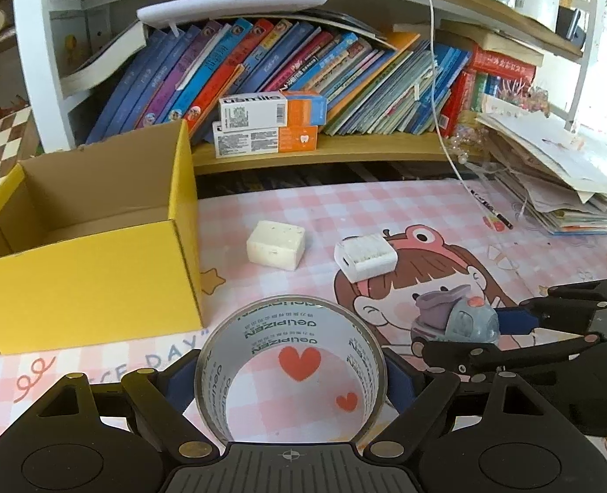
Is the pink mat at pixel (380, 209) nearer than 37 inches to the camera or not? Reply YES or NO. YES
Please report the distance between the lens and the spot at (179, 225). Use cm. Maybe 21 centimetres.
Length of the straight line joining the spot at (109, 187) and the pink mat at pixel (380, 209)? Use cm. About 36 centimetres apart.
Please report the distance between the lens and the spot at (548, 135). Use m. Roughly 0.46 metres.
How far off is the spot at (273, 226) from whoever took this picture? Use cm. Around 34 centimetres.
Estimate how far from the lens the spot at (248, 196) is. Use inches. I'd say 17 inches.
